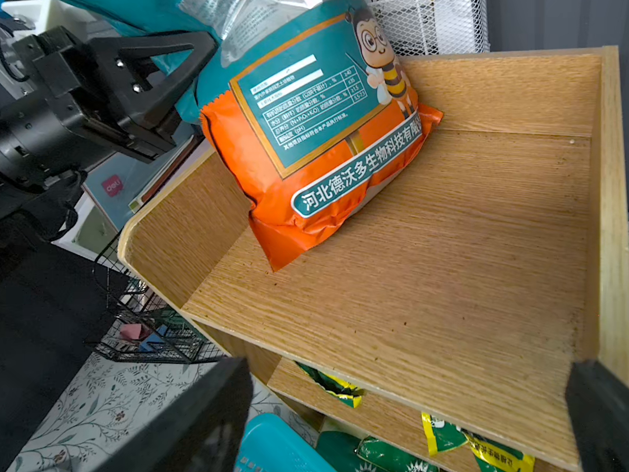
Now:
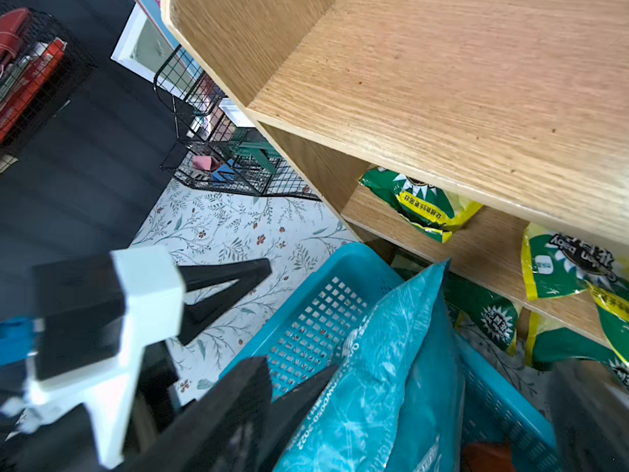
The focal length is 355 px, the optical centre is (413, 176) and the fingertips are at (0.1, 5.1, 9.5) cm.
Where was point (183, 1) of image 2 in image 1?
[137, 242]
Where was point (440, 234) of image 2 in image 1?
[351, 399]
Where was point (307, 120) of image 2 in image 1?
[231, 320]
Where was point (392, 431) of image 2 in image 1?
out of view
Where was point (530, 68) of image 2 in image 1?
[394, 271]
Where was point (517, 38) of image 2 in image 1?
[388, 246]
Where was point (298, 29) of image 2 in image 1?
[230, 236]
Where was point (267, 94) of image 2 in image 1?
[199, 296]
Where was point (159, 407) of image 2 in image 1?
out of view
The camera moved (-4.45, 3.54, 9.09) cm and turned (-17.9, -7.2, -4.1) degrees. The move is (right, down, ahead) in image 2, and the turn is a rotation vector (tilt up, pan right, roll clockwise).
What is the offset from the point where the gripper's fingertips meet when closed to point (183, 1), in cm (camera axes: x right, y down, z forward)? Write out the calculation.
Same point in image 1: (137, 242)
Lens distortion: small, but non-square pixels can throw off triangulation
Estimated depth ≈ 19.2 cm
Right of the camera ≈ -12.5 cm
Down from the camera ≈ -8.8 cm
From the fingertips = (right, down, depth) - fingertips = (-12.5, -8.8, 19.2) - (0.1, 5.1, 9.5) = (-12.6, -13.9, 9.7) cm
Between the fingers? no
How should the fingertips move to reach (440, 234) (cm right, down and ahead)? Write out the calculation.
Same point in image 1: (351, 399)
Lens distortion: small
Corrected for the turn = (351, 399) rotated by (17.9, 7.2, 4.1) degrees = (391, 261)
Shift in x = 391 - 440 = -49 px
Pixels from centre = 391 - 413 = -22 px
Depth = (focal length × move right - pixels from centre × move ahead) / shift = (355 × (-4.45) - (-22) × 9.09) / (-49) = (-1579.75 - (-199.98)) / (-49) = -1379.77 / (-49) = 28.2 cm
Right of the camera ≈ 2.1 cm
Down from the camera ≈ 4.3 cm
From the fingertips = (right, down, depth) - fingertips = (2.1, 4.3, 28.2) - (0.1, 5.1, 9.5) = (2.0, -0.8, 18.7) cm
Between the fingers? no
